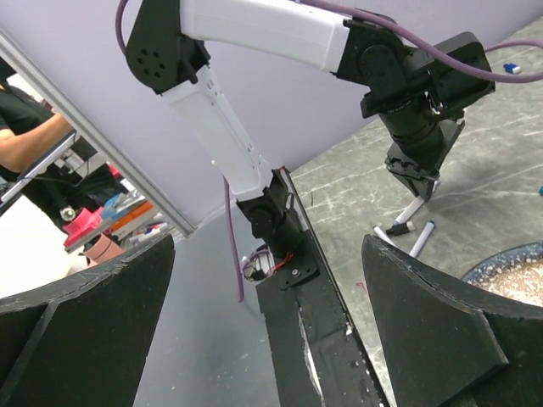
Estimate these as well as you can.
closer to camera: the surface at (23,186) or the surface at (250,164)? the surface at (250,164)
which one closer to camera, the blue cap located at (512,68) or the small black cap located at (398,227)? the small black cap
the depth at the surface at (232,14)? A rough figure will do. around 35 cm
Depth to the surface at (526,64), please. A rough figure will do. around 64 cm
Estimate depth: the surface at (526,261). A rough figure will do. around 36 cm
